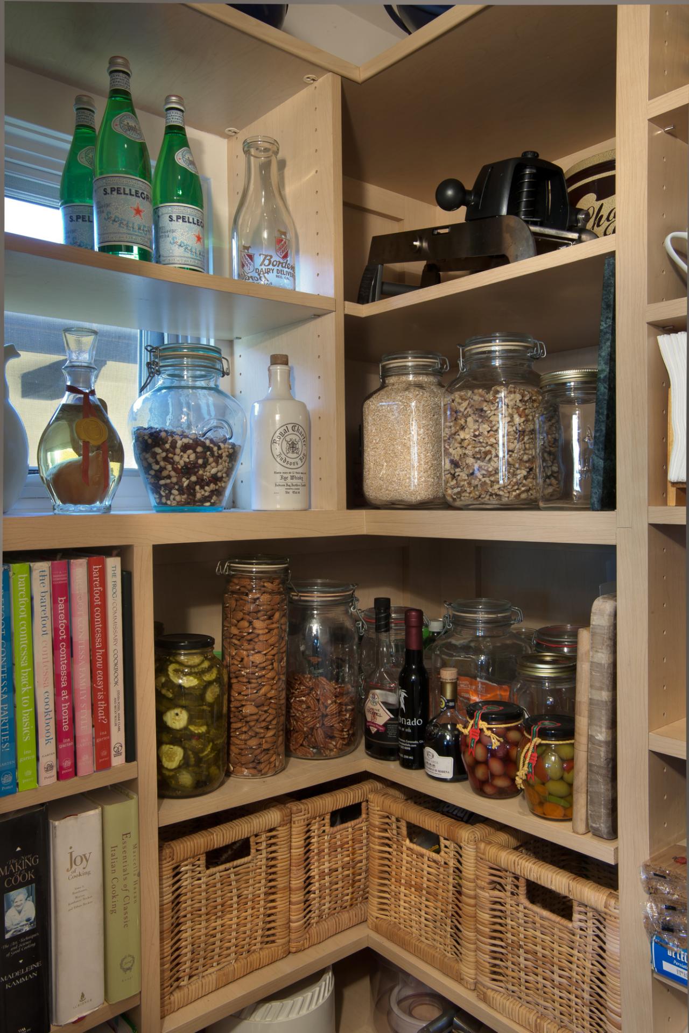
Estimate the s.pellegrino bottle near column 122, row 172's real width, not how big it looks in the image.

About 0.08 metres

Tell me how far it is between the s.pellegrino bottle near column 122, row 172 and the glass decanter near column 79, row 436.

About 0.37 metres

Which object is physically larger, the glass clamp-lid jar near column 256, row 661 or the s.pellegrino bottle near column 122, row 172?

The glass clamp-lid jar

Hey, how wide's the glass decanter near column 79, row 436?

About 0.11 metres

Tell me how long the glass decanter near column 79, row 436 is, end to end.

About 0.25 metres

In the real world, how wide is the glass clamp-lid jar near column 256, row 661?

About 0.09 metres

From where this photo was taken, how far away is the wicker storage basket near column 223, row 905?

About 1.44 metres

